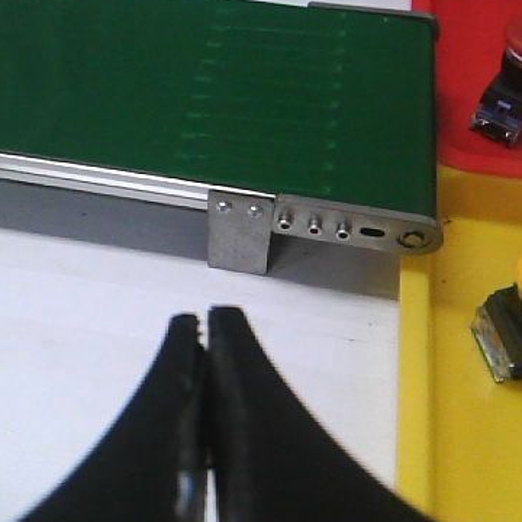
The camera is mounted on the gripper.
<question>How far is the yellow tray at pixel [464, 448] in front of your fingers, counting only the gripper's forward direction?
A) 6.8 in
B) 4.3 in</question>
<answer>A</answer>
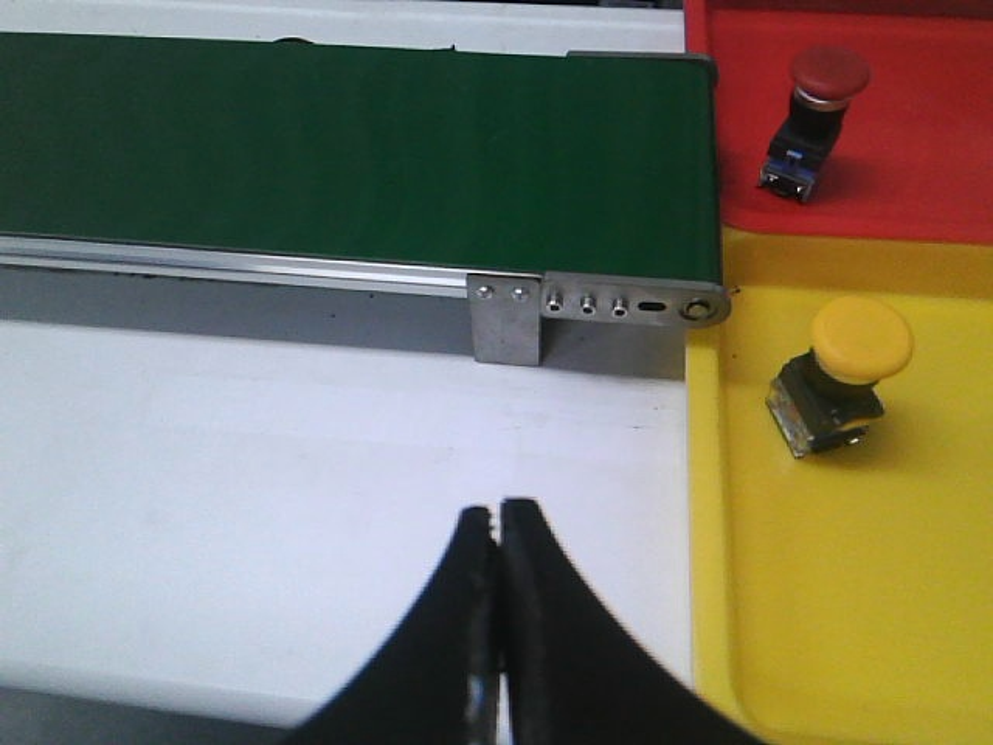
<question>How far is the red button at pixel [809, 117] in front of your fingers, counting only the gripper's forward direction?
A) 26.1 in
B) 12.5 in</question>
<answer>B</answer>
